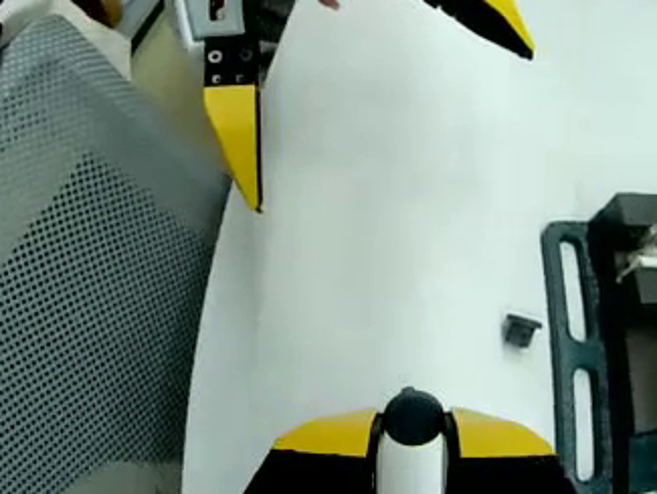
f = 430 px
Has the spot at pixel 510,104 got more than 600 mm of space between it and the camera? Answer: No
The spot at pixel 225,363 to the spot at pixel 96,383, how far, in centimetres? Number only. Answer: 8
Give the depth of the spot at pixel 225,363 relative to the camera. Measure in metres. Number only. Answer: 0.21
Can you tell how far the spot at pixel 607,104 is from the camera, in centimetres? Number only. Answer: 25
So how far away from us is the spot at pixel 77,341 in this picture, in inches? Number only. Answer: 8
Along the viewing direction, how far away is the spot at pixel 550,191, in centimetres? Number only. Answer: 23
